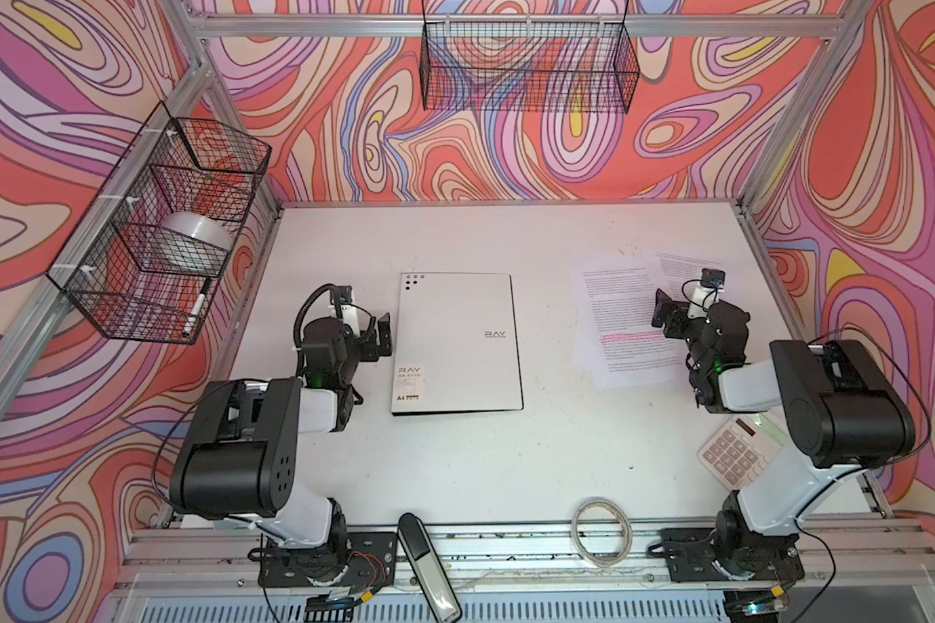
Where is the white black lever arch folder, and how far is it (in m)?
(455, 341), 0.996 m
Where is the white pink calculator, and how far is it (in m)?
(746, 443), 0.839 m
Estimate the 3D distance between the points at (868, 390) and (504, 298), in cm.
65.4
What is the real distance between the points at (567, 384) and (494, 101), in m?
0.610
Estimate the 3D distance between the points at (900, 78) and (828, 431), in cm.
66.4
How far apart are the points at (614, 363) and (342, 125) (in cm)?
77.4
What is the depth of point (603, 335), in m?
1.002
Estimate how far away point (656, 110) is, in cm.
110.5
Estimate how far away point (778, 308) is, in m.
1.051
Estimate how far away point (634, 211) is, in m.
1.266
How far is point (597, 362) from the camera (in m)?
0.961
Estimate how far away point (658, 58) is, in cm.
101.1
